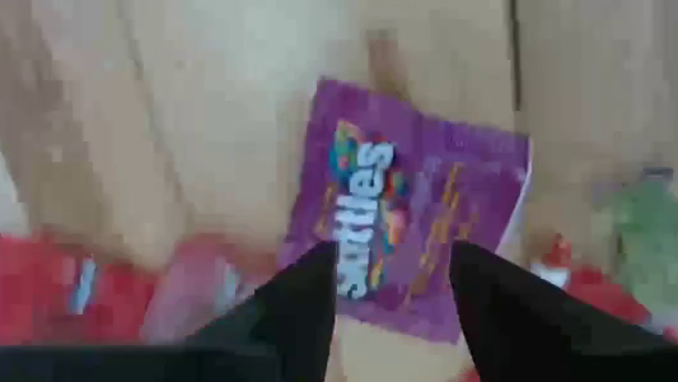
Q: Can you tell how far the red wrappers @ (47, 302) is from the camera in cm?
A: Close to 16.0 centimeters.
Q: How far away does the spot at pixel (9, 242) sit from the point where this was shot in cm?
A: That's 15.8 centimeters.
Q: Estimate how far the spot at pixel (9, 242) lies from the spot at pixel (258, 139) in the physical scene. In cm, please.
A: I get 10.3 centimeters.
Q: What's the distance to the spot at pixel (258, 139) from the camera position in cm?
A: Close to 14.3 centimeters.
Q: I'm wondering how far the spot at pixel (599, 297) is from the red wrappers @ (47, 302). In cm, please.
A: That's roughly 20.4 centimeters.
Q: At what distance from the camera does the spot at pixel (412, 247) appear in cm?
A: 13.8 centimeters.
